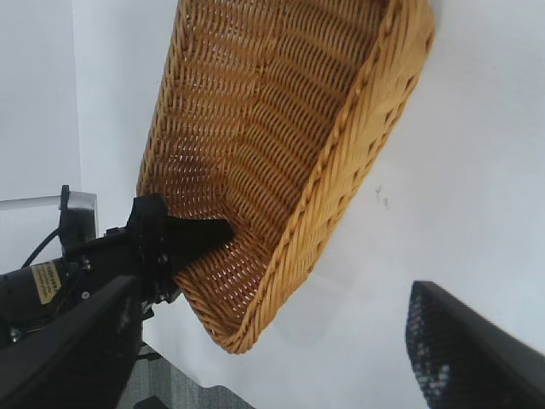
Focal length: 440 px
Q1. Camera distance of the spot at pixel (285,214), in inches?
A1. 14.4

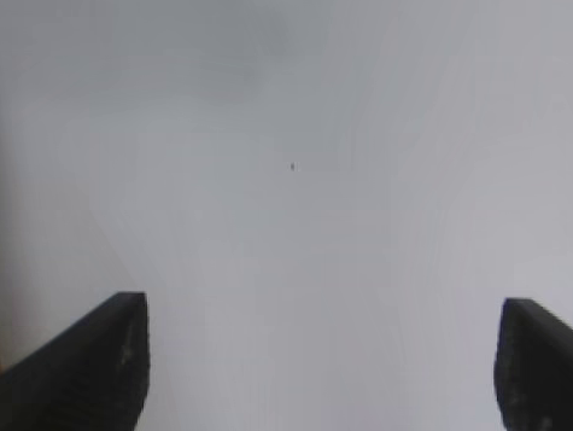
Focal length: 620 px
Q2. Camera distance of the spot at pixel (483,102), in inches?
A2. 11.8

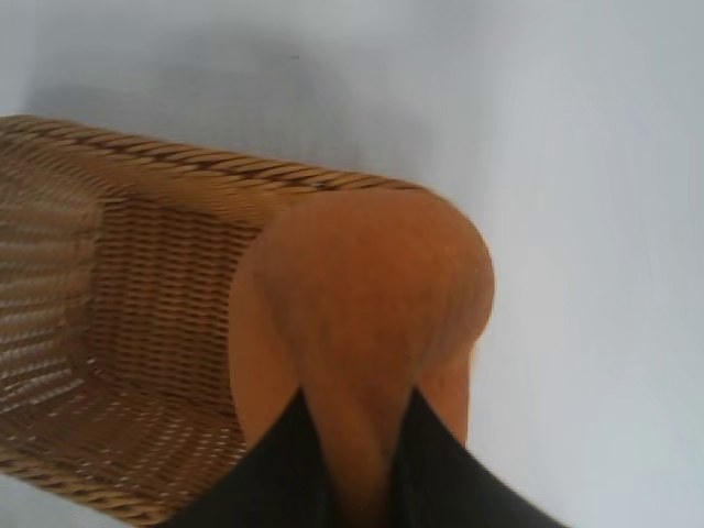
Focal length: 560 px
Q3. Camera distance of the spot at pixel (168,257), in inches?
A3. 14.2

